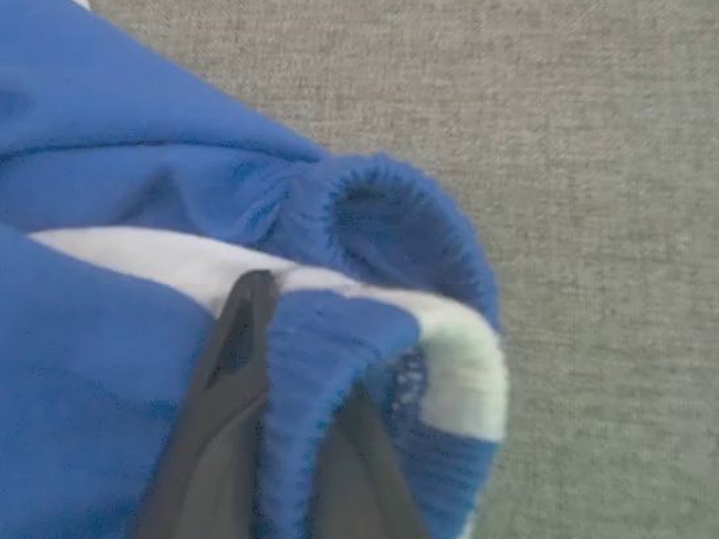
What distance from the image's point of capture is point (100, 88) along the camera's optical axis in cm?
10.5

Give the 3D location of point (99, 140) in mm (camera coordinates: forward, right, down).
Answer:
(104, -44, -22)

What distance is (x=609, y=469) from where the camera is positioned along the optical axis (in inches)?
4.03

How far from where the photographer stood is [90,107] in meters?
0.103

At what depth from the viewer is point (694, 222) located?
0.107m

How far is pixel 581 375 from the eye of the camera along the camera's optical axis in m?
0.105

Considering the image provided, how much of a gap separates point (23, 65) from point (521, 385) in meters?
0.100

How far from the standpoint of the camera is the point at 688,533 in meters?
0.100

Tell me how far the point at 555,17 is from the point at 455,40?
0.67 inches

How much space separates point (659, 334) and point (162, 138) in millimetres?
83

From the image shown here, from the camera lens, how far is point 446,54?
11.8cm

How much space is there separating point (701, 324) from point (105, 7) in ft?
0.401

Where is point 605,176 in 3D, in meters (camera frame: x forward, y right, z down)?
(0.110, 0.039, -0.015)

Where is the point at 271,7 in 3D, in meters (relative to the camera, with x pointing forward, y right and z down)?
(0.123, -0.017, -0.051)

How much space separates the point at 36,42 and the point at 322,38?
0.053 m

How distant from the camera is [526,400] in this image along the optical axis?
105 mm

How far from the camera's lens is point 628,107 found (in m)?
0.112
